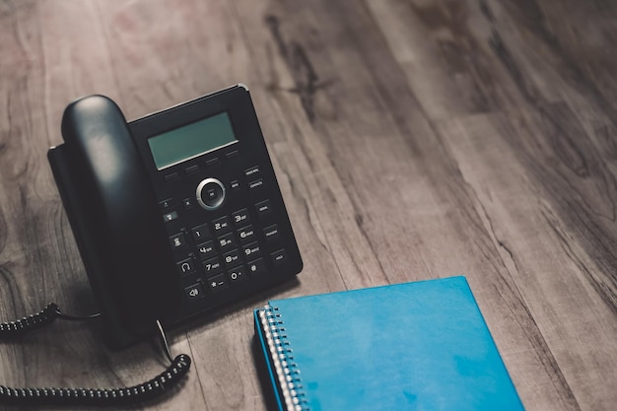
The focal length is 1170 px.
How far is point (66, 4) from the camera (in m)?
1.25
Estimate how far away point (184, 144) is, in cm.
97.2
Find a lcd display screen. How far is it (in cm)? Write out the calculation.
Position in the image: (191, 140)
Edges: (152, 155), (231, 126)
Span in the image = √((231 − 152)² + (155 − 126)²) = 84 px
Physical span ≈ 7.0 cm
Distance = focal length × physical span ÷ span in the image = 1170 × 7.0 ÷ 84 = 97.5 cm
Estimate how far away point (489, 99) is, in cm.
119.2
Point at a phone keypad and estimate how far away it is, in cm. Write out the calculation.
Position in the image: (225, 243)
Edges: (178, 274), (273, 214)
Span in the image = √((273 − 178)² + (274 − 214)²) = 112 px
Physical span ≈ 9.3 cm
Distance = focal length × physical span ÷ span in the image = 1170 × 9.3 ÷ 112 = 97.2 cm
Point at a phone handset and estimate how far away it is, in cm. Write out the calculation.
Position in the image: (117, 220)
Edges: (86, 98), (145, 334)
Span in the image = √((145 − 86)² + (334 − 98)²) = 243 px
Physical span ≈ 18.6 cm
Distance = focal length × physical span ÷ span in the image = 1170 × 18.6 ÷ 243 = 89.6 cm
